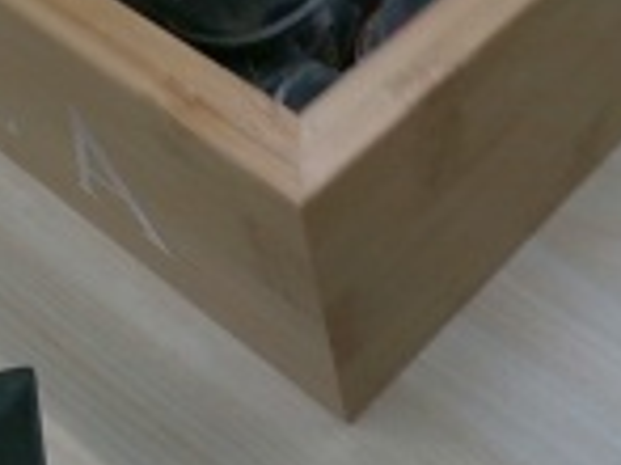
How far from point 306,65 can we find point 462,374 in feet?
0.236

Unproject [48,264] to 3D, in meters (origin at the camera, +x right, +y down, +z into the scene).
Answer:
(-0.063, 0.008, 0.228)

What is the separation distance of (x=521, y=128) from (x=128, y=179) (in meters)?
0.077

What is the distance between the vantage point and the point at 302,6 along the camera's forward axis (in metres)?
0.184

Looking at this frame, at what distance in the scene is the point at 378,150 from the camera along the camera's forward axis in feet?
0.463

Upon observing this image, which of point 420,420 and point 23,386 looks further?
point 420,420

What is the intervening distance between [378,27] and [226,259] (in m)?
0.061

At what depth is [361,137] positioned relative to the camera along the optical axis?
139 mm

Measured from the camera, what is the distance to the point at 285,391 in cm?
19.8

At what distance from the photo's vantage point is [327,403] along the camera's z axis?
0.630 ft

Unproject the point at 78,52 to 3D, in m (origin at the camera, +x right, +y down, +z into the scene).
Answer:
(-0.038, -0.029, 0.159)

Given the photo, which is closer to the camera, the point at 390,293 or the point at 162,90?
the point at 162,90

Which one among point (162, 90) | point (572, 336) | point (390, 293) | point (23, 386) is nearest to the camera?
point (23, 386)

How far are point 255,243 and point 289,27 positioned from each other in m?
0.051

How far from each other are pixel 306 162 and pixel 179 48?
0.033 m

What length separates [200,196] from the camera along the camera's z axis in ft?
0.528

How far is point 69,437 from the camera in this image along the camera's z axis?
198 mm

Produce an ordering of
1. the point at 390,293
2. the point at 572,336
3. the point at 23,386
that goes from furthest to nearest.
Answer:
the point at 572,336 → the point at 390,293 → the point at 23,386

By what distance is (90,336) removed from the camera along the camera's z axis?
213mm

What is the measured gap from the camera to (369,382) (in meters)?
0.187

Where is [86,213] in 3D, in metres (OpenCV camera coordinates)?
(-0.054, -0.004, 0.232)

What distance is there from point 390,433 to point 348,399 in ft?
0.041
